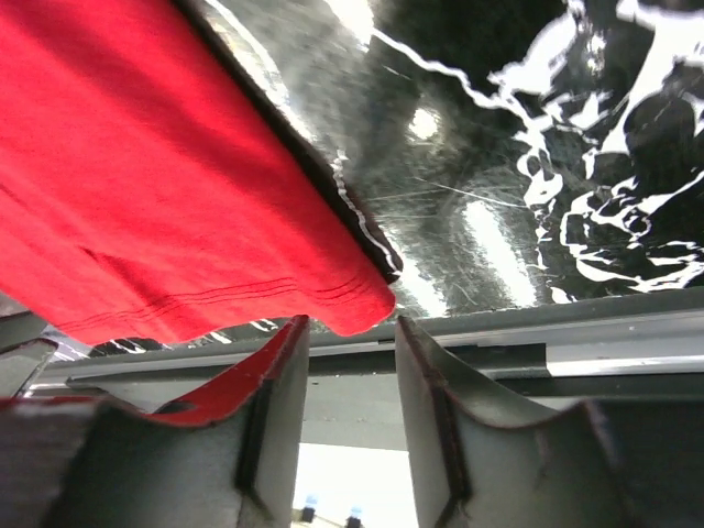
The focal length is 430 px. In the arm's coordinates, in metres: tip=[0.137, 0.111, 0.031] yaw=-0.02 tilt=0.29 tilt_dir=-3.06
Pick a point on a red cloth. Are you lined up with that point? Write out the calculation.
Red cloth: pixel (160, 217)
Spot straight below the gripper: (362, 293)
Gap right in the image ≈ -0.079 m
Gap up in the image ≈ 0.015 m
Image right, in the arm's axes = (cos(yaw), sin(yaw)) = (cos(-0.02), sin(-0.02)) = (1.000, -0.020)
Image up, in the arm's axes = (-sin(yaw), cos(yaw)) = (0.020, 1.000)
Move = gap right × image right + gap up × image up = -0.079 × (1.000, -0.020) + 0.015 × (0.020, 1.000) = (-0.079, 0.017) m
New position = tip + move = (0.137, 0.111) + (-0.079, 0.017) = (0.058, 0.128) m
Length of the move = √((-0.079)² + 0.017²) = 0.081 m
Lined up (within 0.02 m)? 0.081 ≥ 0.02, so no
